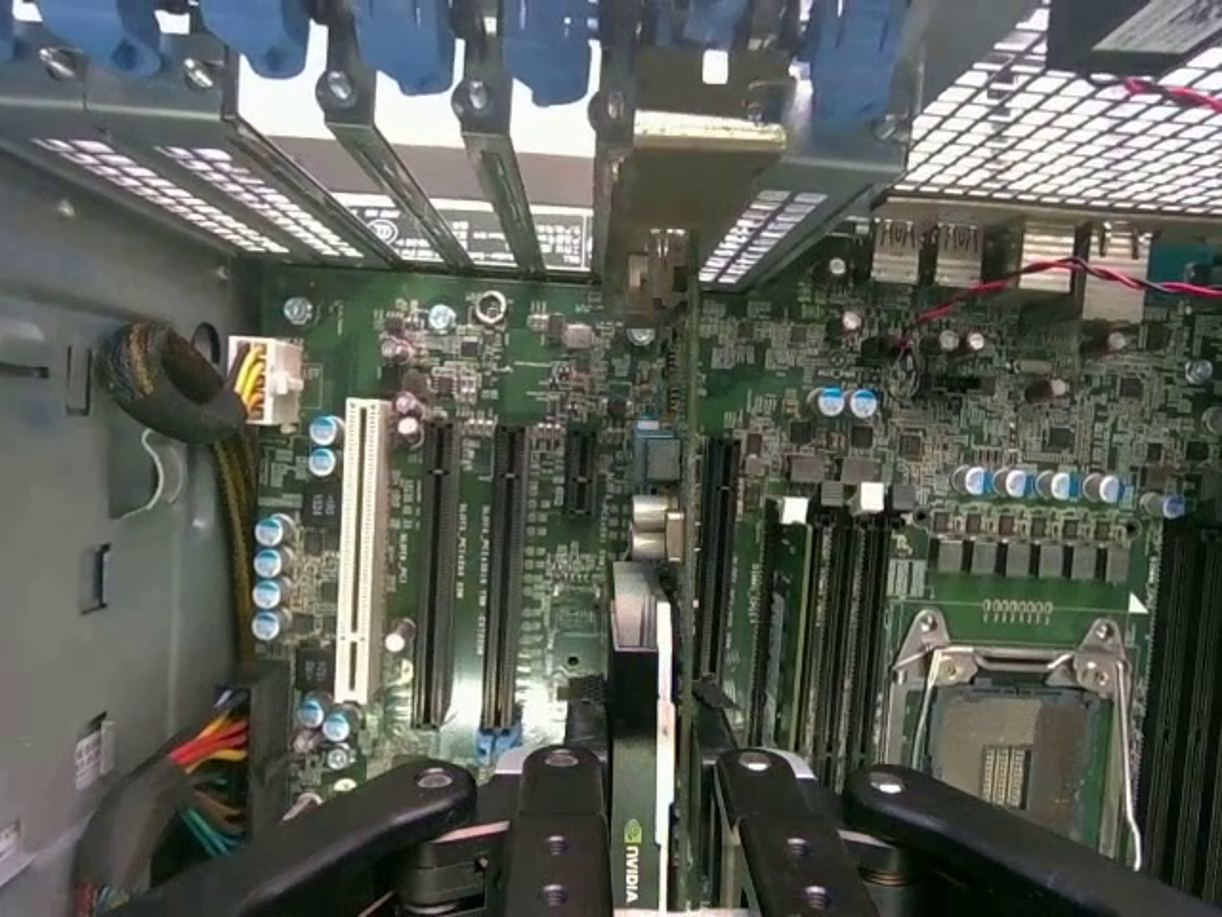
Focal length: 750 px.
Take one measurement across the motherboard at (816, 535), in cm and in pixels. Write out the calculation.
Actual size ≈ 27.3 cm
Endpoints: (259, 494), (1158, 561)
Size in pixels = √((1158 - 259)² + (561 - 494)²) = 901 px
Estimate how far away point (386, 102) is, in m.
0.111
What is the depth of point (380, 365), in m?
0.220
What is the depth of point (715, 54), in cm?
10.5
